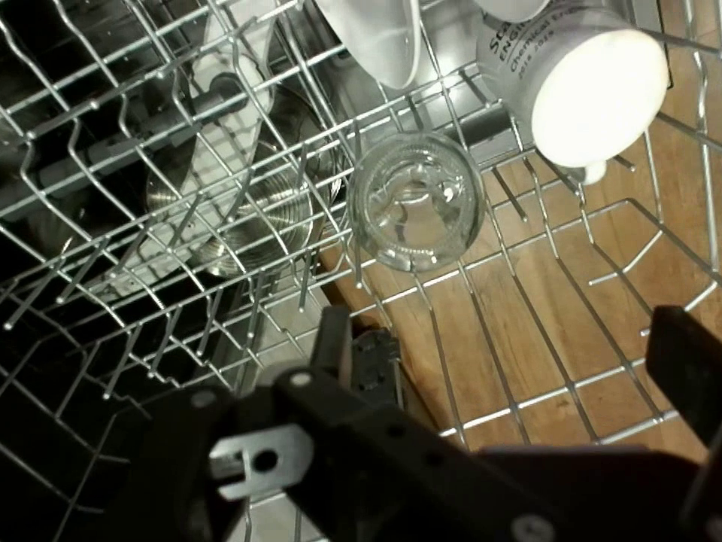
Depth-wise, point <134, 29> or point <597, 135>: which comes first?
point <597, 135>

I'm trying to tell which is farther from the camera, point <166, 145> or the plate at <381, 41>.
point <166, 145>

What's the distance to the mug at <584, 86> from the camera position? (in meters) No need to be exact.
0.29 m

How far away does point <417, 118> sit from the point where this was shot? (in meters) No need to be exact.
0.40 m

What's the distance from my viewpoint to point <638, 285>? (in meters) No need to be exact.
1.18 m

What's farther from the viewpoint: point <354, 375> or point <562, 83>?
point <354, 375>

